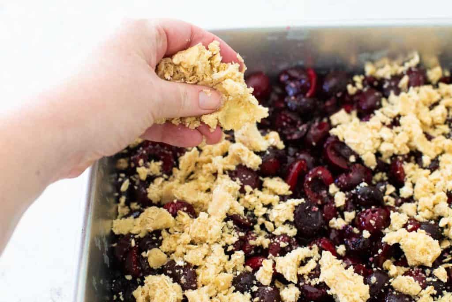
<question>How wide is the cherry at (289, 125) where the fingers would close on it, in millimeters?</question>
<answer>18 millimeters</answer>
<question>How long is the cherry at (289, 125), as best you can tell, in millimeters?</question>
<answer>25 millimeters</answer>
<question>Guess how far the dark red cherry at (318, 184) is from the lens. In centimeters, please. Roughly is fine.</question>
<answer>48 centimeters</answer>
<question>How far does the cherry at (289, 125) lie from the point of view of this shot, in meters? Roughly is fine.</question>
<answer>0.52 meters</answer>
